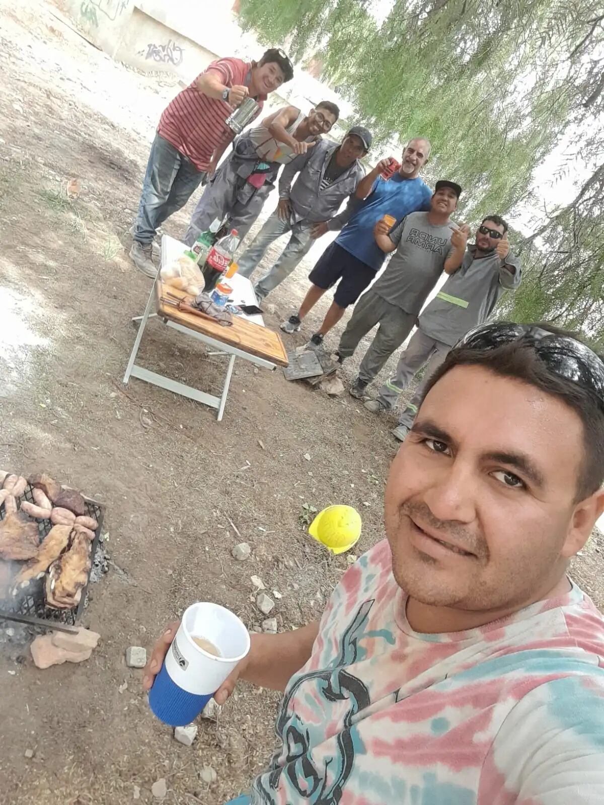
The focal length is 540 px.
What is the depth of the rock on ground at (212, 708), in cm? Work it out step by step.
Edges: (213, 698), (204, 719)
Actual span ≈ 9.0 cm
Span in pixels = sqrt((213 - 204)^2 + (719 - 698)^2) = 23 px
Depth = focal length * actual span / span in pixels = 540 * 9.0 / 23 = 211.3 cm
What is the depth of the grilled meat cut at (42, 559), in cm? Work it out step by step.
Edges: (65, 524), (15, 594)
Actual span ≈ 32.5 cm
Span in pixels = sqrt((65 - 15)^2 + (594 - 524)^2) = 86 px
Depth = focal length * actual span / span in pixels = 540 * 32.5 / 86 = 204.1 cm
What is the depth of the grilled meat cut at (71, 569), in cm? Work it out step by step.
Edges: (83, 531), (57, 608)
Actual span ≈ 30.4 cm
Span in pixels = sqrt((83 - 57)^2 + (608 - 531)^2) = 81 px
Depth = focal length * actual span / span in pixels = 540 * 30.4 / 81 = 202.7 cm
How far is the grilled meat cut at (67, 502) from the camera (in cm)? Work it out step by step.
Edges: (54, 500), (86, 514)
Actual span ≈ 14.5 cm
Span in pixels = sqrt((86 - 54)^2 + (514 - 500)^2) = 35 px
Depth = focal length * actual span / span in pixels = 540 * 14.5 / 35 = 223.7 cm
